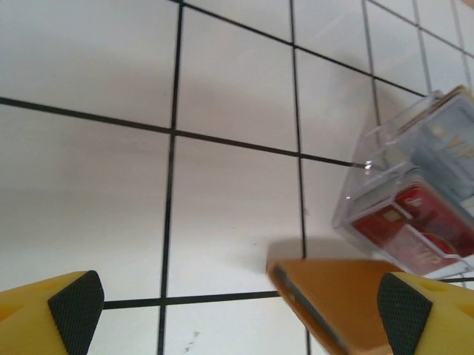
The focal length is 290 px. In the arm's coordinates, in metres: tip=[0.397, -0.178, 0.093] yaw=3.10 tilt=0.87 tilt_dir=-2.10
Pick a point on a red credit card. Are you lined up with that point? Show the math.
Red credit card: pixel (390, 227)
Where the gripper would land if lowered straight down: (167, 275)
Gap right in the image ≈ 0.156 m
Gap up in the image ≈ 0.033 m
Image right, in the arm's axes = (cos(yaw), sin(yaw)) = (cos(3.10), sin(3.10)) = (-0.999, 0.042)
Image up, in the arm's axes = (-sin(yaw), cos(yaw)) = (-0.042, -0.999)
Move = gap right * image right + gap up * image up = 0.156 * (-0.999, 0.042) + 0.033 * (-0.042, -0.999) = (-0.157, -0.026) m
Goal = tip + move = (0.397, -0.178) + (-0.157, -0.026) = (0.240, -0.204) m
Length of the move = sqrt((-0.157)^2 + (-0.026)^2) = 0.159 m
Lined up (within 0.02 m)? 0.159 >= 0.02, so no
